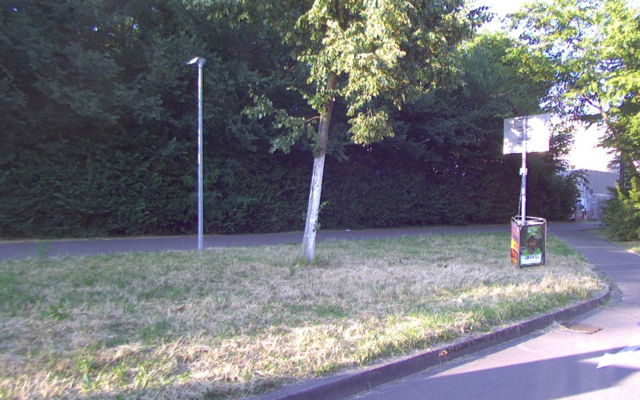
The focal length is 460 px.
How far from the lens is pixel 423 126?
21.4 m

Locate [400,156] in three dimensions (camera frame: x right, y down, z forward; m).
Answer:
(3.86, -1.99, 21.83)

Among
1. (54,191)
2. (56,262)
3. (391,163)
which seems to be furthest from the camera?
(391,163)

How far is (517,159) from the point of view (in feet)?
89.8

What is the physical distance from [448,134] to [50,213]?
17.2 meters

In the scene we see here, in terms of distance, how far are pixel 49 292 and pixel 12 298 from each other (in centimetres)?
50

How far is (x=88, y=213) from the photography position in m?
15.3

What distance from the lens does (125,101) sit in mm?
13959

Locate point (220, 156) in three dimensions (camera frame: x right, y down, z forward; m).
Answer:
(-3.63, -1.54, 17.25)

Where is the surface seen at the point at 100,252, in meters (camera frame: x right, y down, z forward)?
(-4.73, 1.10, 10.24)

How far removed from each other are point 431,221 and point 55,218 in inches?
712

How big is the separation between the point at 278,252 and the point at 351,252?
5.85 feet

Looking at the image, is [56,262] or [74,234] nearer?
[56,262]

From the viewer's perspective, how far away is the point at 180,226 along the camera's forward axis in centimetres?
1825

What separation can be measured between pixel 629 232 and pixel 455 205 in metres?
8.53

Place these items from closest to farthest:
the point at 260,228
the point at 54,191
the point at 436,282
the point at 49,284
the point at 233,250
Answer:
the point at 49,284, the point at 436,282, the point at 233,250, the point at 54,191, the point at 260,228

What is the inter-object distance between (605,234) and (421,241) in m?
11.9

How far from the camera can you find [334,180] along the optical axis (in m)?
20.4

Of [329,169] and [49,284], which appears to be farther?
[329,169]

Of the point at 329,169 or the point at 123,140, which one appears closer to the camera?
the point at 123,140

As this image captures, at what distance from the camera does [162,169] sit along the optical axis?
1569cm

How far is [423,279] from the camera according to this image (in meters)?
7.83

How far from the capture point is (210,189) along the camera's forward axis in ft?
57.3
